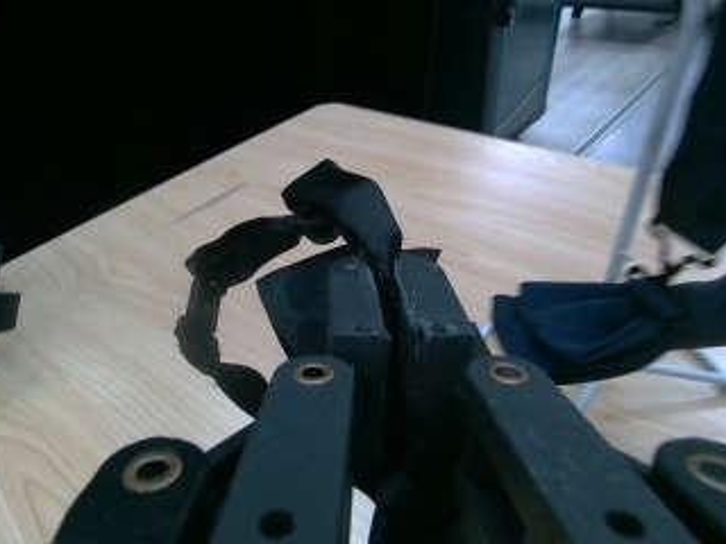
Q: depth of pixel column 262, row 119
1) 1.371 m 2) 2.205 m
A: 1) 1.371 m
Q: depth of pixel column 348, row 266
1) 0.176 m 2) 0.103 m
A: 2) 0.103 m
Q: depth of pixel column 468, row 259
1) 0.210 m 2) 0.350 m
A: 2) 0.350 m
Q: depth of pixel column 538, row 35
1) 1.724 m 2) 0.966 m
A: 1) 1.724 m
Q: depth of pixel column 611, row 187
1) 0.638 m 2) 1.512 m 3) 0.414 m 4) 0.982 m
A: 3) 0.414 m
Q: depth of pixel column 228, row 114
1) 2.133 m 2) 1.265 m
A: 2) 1.265 m
